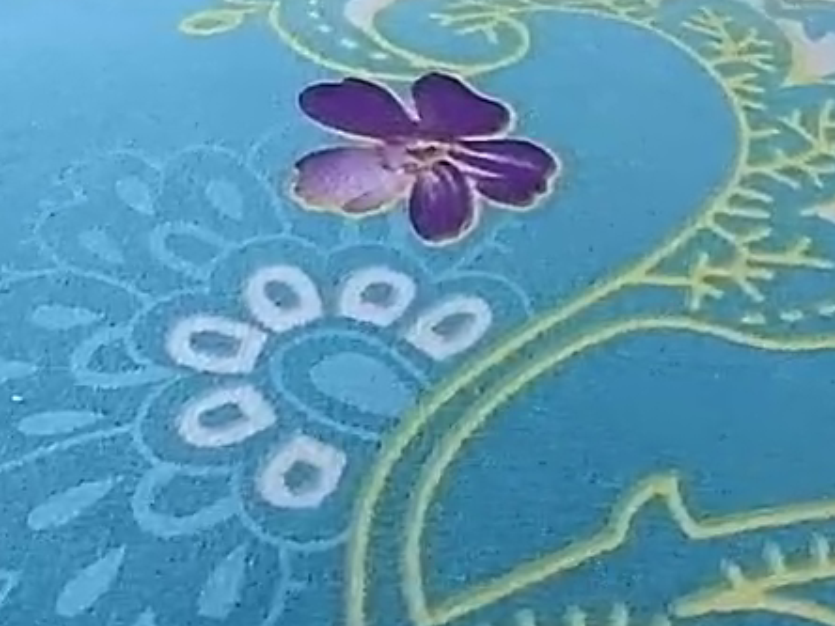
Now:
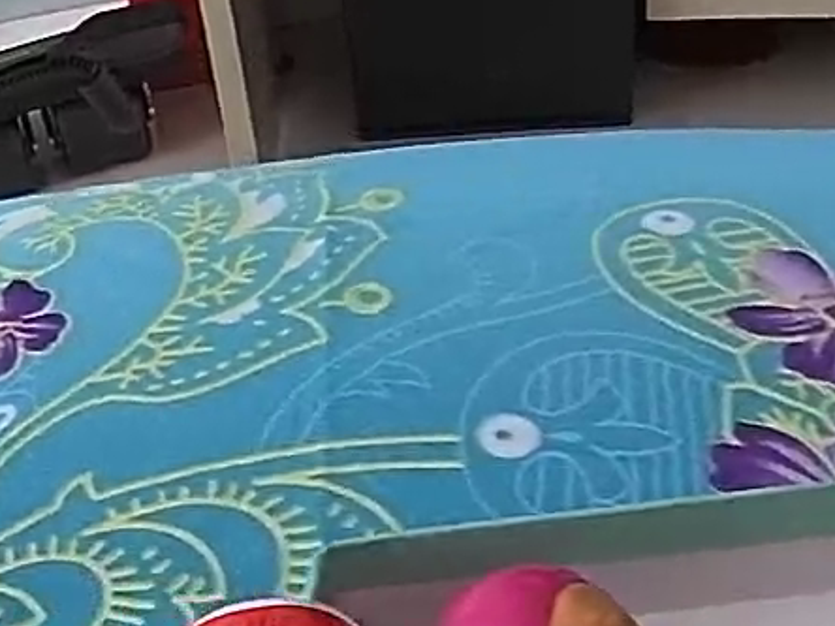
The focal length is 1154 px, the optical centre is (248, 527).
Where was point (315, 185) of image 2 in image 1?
out of view
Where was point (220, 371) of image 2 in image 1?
out of view
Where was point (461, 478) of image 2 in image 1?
out of view
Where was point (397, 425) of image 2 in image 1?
out of view
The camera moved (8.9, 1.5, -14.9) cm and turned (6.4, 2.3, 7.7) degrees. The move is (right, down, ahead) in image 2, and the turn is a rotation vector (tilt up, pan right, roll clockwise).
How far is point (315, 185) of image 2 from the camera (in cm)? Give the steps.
Match in image 1: out of view, so can't triangulate
Depth by eye ≈ 36.5 cm
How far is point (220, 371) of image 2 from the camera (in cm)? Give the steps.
Match in image 1: out of view, so can't triangulate
Depth by eye ≈ 31.0 cm
